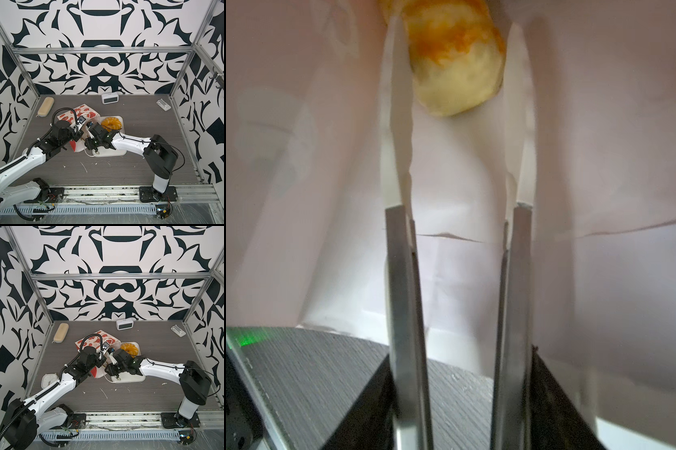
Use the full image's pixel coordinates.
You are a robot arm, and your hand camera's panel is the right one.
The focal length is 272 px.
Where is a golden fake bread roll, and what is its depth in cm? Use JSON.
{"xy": [453, 61], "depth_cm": 14.1}
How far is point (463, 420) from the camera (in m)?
0.180
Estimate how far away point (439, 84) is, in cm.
14.6
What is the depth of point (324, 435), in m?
0.224
